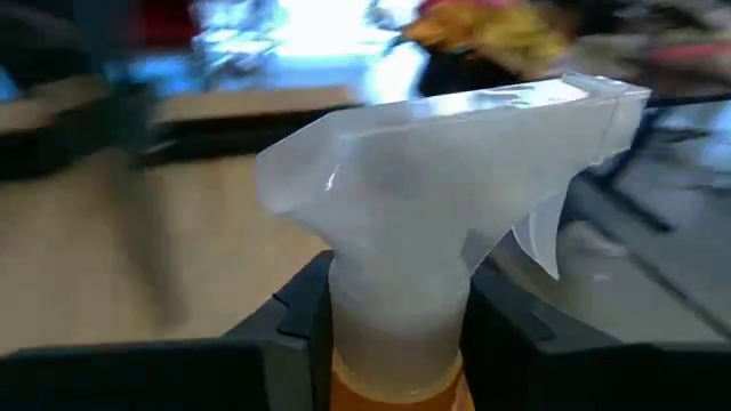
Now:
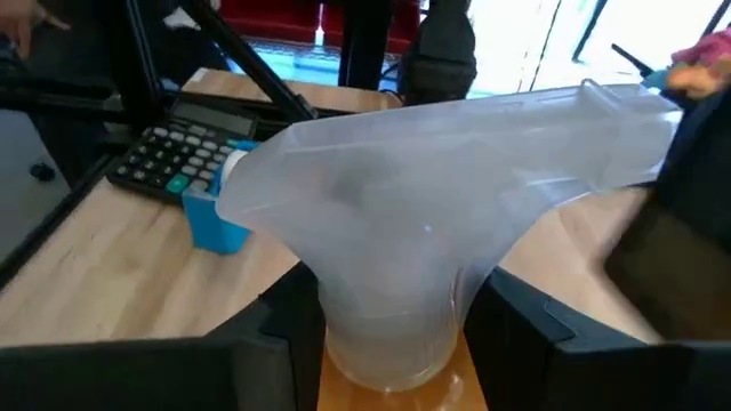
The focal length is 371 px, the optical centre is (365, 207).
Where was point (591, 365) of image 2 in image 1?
on the gripper
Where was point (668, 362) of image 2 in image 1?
on the gripper
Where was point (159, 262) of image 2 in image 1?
out of view
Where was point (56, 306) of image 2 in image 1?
out of view
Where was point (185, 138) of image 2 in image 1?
out of view
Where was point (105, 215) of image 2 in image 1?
out of view
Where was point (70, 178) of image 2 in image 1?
out of view
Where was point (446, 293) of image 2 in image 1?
moved
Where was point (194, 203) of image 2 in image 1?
out of view
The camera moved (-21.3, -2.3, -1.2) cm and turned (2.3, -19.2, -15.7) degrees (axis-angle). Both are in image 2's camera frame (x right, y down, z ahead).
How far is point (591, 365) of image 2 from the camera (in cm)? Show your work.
In image 1: it moves with the camera, so can't triangulate
Depth by eye ≈ 5.1 cm
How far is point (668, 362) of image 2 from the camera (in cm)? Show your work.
In image 1: it moves with the camera, so can't triangulate
Depth by eye ≈ 4.0 cm
